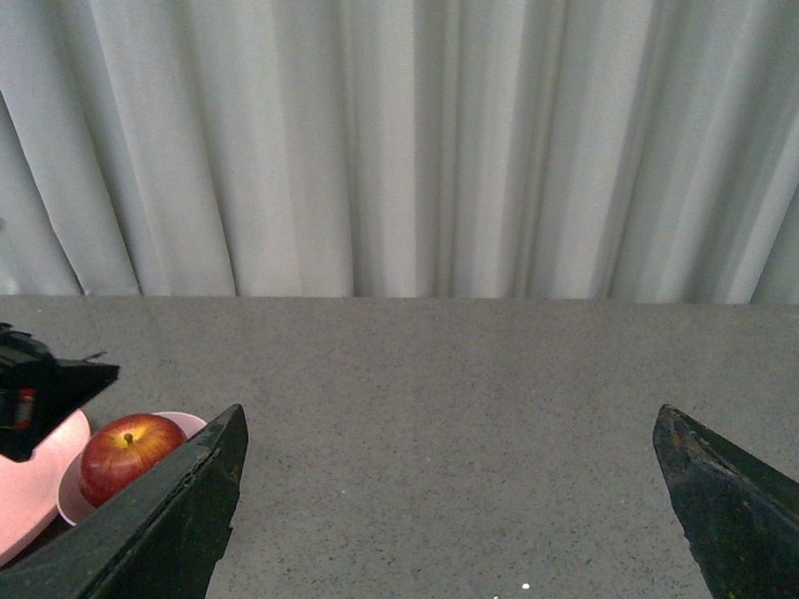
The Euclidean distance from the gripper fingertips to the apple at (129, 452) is 0.346 m.
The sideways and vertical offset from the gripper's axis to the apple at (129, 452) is 0.209 m to the left and 0.206 m down.
